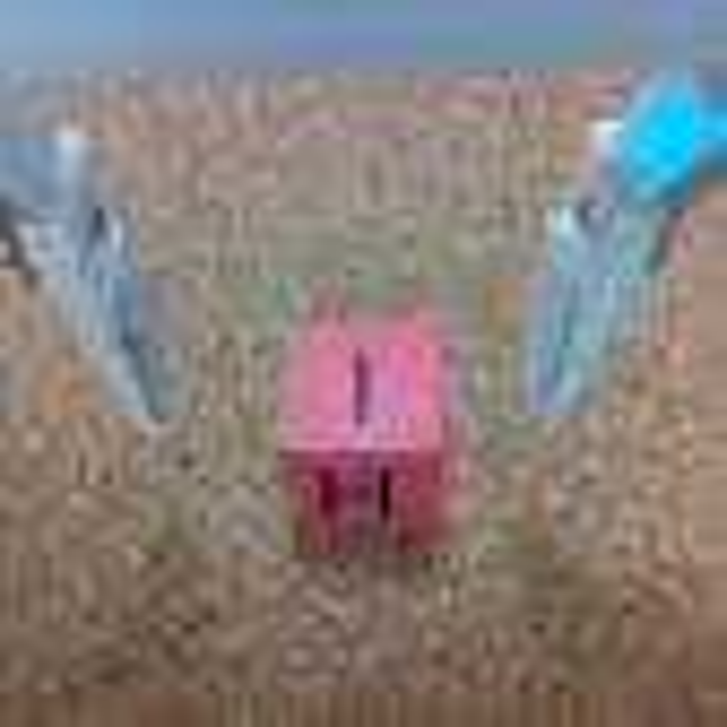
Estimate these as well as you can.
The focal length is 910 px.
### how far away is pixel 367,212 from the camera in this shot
Approximately 28.6 cm.

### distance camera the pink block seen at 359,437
19.2 cm or so.

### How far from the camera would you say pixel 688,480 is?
Close to 22.7 cm.

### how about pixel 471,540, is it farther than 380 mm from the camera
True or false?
false

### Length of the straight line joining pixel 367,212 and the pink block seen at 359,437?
Approximately 11.3 cm.

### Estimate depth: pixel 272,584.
21.1 cm or so.

